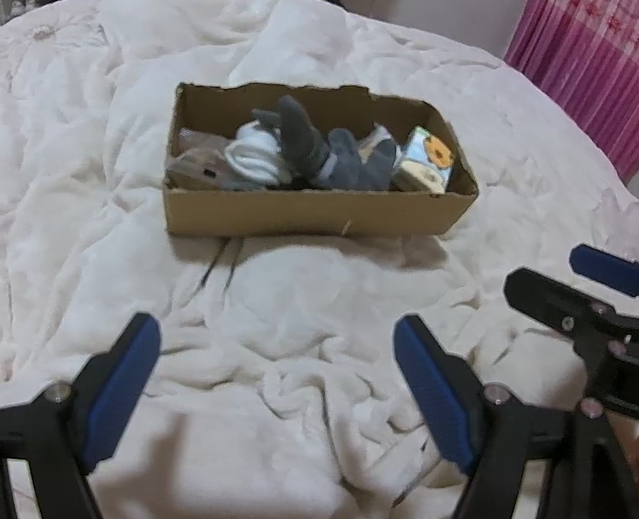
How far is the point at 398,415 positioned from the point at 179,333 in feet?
0.519

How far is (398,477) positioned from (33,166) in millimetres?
453

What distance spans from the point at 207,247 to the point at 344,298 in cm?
11.9

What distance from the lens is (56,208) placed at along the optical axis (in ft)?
0.934

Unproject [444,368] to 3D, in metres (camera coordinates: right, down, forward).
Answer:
(0.034, 0.029, 0.089)

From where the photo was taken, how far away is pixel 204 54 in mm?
502

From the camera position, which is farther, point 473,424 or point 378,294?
point 378,294

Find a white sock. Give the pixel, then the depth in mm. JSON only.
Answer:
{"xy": [253, 155], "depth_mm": 243}

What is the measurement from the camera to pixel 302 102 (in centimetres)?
31.9

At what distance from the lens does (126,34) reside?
0.470 metres

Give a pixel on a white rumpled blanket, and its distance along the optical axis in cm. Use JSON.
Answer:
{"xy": [12, 211], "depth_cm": 26.9}

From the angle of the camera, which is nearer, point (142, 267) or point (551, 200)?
point (142, 267)

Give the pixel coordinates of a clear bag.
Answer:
[192,167]

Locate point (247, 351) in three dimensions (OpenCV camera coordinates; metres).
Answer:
(-0.048, 0.064, 0.241)

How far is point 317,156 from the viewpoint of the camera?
0.806 feet

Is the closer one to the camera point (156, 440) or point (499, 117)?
point (156, 440)

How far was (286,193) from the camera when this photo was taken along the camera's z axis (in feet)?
0.797

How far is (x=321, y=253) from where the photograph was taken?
0.936 ft

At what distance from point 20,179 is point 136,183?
0.158 m

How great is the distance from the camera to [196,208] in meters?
0.242

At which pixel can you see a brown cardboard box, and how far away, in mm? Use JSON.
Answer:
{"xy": [312, 216], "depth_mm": 275}
